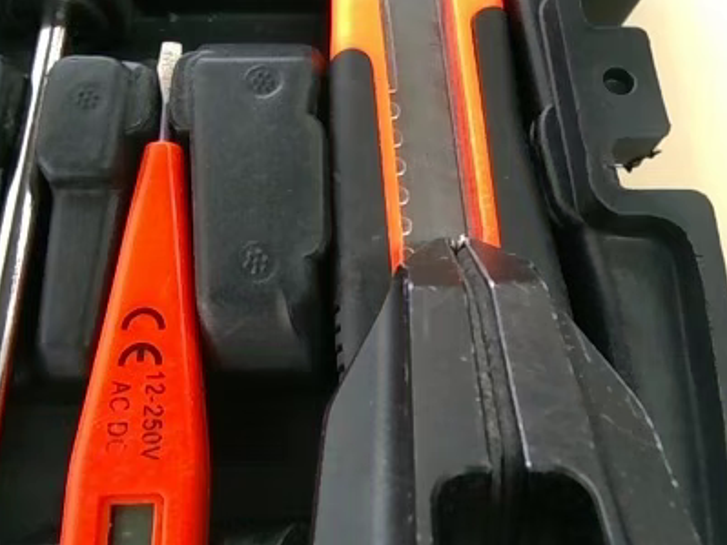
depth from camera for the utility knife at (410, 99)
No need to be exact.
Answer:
11 cm
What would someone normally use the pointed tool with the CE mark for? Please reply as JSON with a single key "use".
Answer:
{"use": "checking whether a wire or terminal carries electrical voltage"}
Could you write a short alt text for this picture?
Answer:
Hand tools sit in a moulded black case, with a dark gripper reaching in from the bottom edge.
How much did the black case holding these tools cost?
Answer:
Can't tell from the photo.
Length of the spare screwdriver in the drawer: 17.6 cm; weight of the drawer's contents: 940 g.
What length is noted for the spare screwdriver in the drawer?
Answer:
The spare screwdriver in the drawer is noted as 17.6 cm long.
